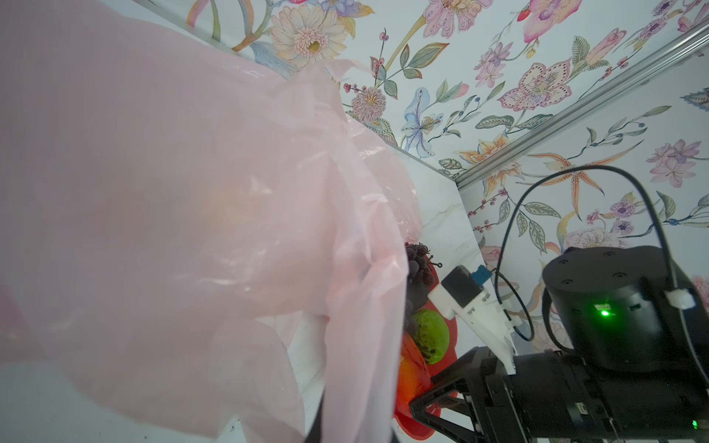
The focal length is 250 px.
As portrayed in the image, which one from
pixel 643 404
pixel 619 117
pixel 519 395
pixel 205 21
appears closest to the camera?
pixel 643 404

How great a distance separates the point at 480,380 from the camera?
0.665 ft

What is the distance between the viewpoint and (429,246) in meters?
0.56

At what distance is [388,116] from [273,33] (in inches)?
12.26

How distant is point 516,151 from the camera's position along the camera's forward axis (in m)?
0.77

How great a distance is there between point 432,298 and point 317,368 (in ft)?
0.50

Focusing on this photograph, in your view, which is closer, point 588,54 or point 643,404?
point 643,404

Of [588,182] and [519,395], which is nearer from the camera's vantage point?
[519,395]

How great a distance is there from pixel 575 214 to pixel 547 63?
1.169 ft

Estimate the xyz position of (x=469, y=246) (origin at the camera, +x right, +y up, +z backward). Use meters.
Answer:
(0.327, -0.079, -0.690)

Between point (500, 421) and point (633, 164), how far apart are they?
0.72 meters

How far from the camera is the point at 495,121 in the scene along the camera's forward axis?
2.294ft

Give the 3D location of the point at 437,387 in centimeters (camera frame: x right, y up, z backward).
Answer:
(8.0, -14.8, -22.9)

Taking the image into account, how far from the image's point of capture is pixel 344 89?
1.840 ft

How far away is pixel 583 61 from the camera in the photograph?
0.57 meters

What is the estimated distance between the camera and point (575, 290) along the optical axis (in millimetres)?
161

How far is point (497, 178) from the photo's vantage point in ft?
2.64
